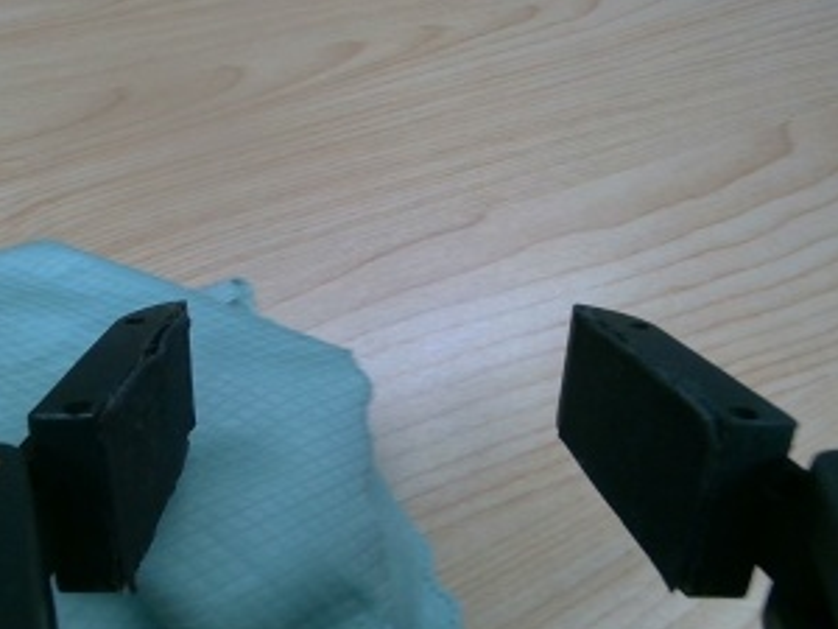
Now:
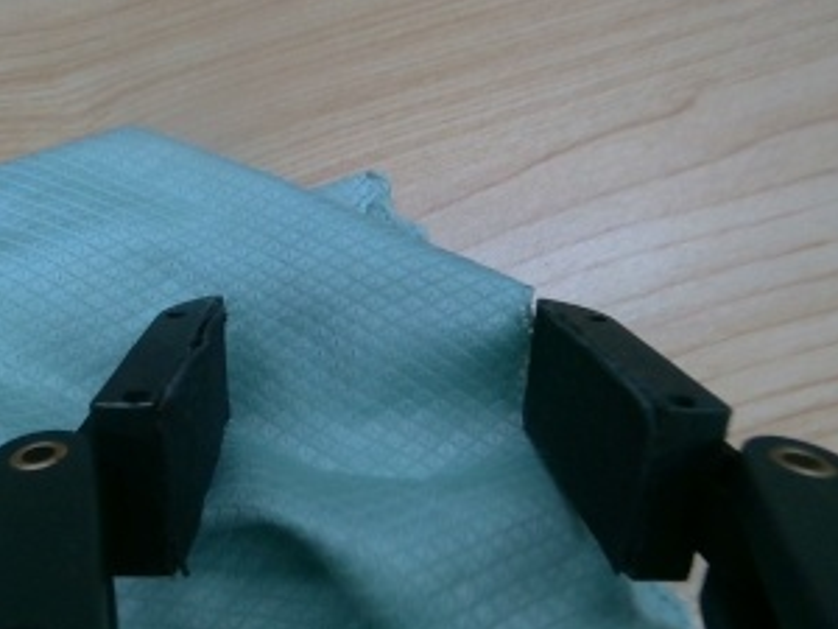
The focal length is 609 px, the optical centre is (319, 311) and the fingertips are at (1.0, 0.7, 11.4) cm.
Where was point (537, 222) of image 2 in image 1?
[364, 308]
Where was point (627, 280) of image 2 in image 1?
[427, 353]
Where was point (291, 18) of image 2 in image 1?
[181, 144]
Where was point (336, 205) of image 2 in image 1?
[209, 299]
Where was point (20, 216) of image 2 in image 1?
out of view
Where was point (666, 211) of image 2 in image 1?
[460, 299]
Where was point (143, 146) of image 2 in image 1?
[56, 256]
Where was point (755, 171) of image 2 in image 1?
[527, 269]
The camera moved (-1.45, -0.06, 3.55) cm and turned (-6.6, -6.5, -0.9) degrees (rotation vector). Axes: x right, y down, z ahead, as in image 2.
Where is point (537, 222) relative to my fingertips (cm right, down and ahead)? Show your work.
Match in image 1: (364, 308)
Lens distortion: small
With the camera's turn undone = (364, 308) rotated by (6.6, 6.5, 0.9) degrees = (436, 238)
Disparity in x = 436 − 537 = -101 px
Pixels from centre = 436 − 319 = 117 px
Depth = (focal length × move right − pixels from centre × move ahead) / disparity = (609 × (-1.45) − 117 × 3.55) / (-101) = (-883.05 − 415.35) / (-101) = -1298.4 / (-101) = 12.9 cm
Right of the camera = (x − centre x) × depth / focal length = (537 − 319) × 12.9 / 609 = 4.6 cm
Down from the camera = (y − centre y) × depth / focal length = (222 − 311) × 12.9 / 609 = -1.9 cm
Offset = (right, down, depth) − fingertips = (4.6, -1.9, 12.9) − (1.0, 0.7, 11.4) = (3.6, -2.6, 1.5) cm
Would closing now pinch that exact spot? no
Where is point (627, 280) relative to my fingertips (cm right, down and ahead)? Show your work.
Match in image 1: (427, 353)
Lens distortion: small
With the camera's turn undone = (427, 353) rotated by (6.6, 6.5, 0.9) degrees = (500, 285)
Disparity in x = 500 − 627 = -127 px
Pixels from centre = 500 − 319 = 181 px
Depth = (focal length × move right − pixels from centre × move ahead) / disparity = (609 × (-1.45) − 181 × 3.55) / (-127) = (-883.05 − 642.55) / (-127) = -1525.6 / (-127) = 12.0 cm
Right of the camera = (x − centre x) × depth / focal length = (627 − 319) × 12.0 / 609 = 6.1 cm
Down from the camera = (y − centre y) × depth / focal length = (280 − 311) × 12.0 / 609 = -0.6 cm
Offset = (right, down, depth) − fingertips = (6.1, -0.6, 12.0) − (1.0, 0.7, 11.4) = (5.1, -1.3, 0.6) cm
Would closing now pinch that exact spot? no
